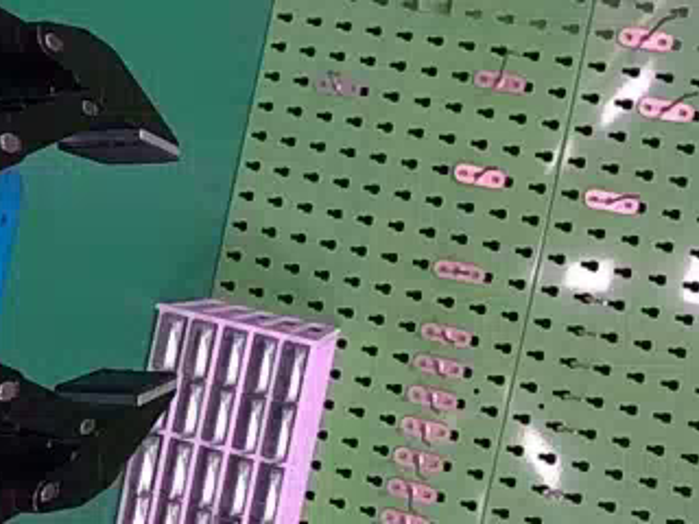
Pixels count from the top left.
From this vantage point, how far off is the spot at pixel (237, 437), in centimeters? 61.5
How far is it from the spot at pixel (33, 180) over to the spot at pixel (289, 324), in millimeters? 372
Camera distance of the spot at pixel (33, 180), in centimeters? 41.3
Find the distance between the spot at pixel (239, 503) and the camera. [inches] 23.9
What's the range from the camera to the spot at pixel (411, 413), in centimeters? 72.7
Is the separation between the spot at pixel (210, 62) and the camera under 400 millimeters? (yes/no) No.
